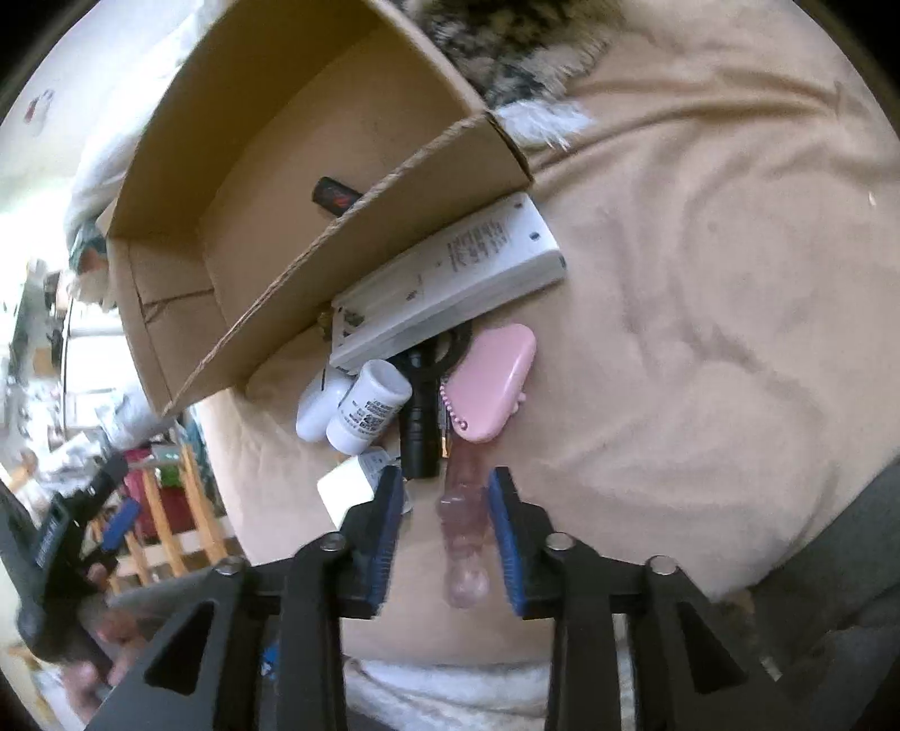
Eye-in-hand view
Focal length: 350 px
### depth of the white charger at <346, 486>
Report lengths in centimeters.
About 16.7 cm.

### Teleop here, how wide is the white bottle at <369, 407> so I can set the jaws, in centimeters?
About 2.4 cm.

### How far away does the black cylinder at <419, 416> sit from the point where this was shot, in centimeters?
About 16.0 cm.

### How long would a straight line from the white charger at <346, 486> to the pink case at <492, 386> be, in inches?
About 3.6 in.

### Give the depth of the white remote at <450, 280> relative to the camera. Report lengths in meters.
About 0.137 m.

